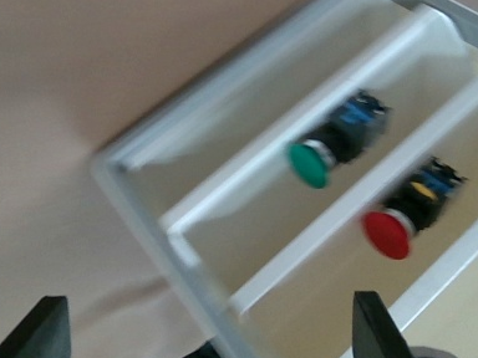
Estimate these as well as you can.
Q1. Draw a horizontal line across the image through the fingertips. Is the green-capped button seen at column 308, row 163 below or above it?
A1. above

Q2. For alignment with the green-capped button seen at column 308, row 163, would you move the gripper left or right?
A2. right

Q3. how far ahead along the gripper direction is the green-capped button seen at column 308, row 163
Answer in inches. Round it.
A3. 7

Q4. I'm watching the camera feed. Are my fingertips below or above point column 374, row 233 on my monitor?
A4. below

